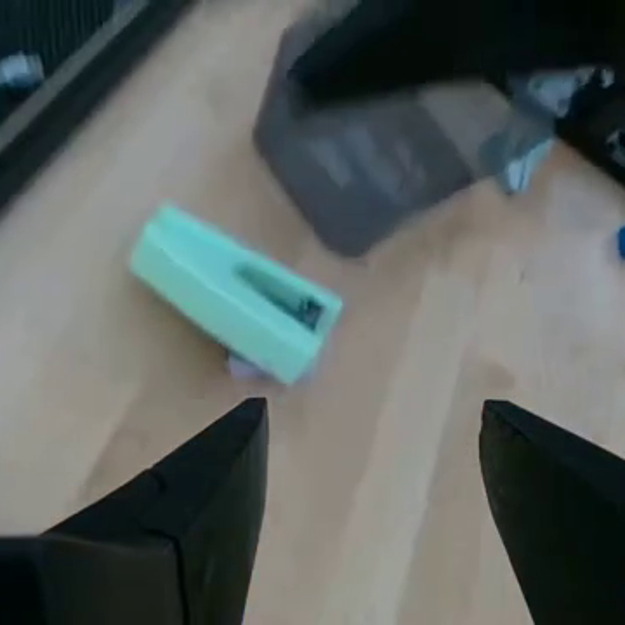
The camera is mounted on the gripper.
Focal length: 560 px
1. For this frame, decide whether the end effector is aligned with the stapler near 263,309 to within 3 cm.
A) Yes
B) No
B)
2. Does the TCP fall short of the stapler near 263,309 after 30 cm along its heading?
A) Yes
B) No
B)
